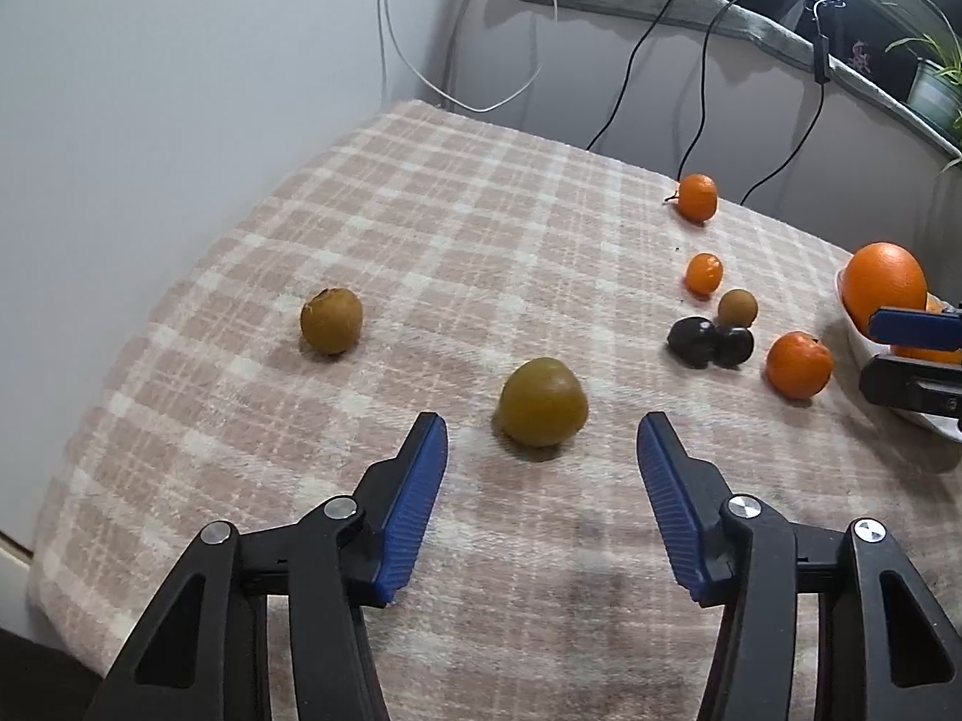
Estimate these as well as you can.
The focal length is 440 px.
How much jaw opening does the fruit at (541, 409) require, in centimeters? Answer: 3.2 centimeters
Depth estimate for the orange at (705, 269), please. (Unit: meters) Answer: 0.260 meters
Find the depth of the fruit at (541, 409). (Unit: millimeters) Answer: 150 millimeters
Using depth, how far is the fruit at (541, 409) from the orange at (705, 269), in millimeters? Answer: 160 millimeters
